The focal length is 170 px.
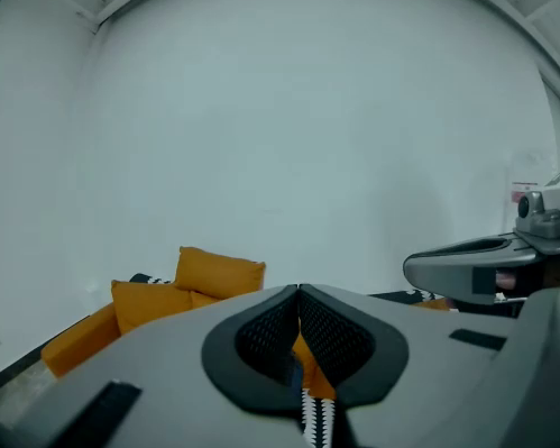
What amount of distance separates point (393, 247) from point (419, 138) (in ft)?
1.555

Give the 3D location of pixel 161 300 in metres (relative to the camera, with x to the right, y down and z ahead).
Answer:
(-0.513, 0.338, 0.641)

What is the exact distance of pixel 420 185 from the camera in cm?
55.3

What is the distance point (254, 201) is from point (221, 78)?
1.895ft

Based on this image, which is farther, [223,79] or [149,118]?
[149,118]

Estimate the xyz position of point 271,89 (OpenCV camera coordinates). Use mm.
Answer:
(-46, -541, 563)

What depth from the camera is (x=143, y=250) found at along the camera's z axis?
77.6cm

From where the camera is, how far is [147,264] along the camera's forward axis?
78.6 centimetres

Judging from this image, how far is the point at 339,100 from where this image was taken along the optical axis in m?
0.536

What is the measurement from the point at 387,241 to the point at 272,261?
0.477 meters

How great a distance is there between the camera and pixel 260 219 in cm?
66.4

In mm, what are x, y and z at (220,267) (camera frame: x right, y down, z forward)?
(-228, 170, 639)

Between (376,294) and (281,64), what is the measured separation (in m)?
1.073

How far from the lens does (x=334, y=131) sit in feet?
1.853

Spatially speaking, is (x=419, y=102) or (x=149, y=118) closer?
(x=419, y=102)

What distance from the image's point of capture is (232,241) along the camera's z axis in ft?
2.281

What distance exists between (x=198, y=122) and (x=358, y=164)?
27.34 inches

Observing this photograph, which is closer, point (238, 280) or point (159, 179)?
point (238, 280)

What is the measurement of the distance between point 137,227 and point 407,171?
1.294 meters

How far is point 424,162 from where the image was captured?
0.531 meters

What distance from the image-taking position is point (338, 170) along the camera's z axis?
591 millimetres
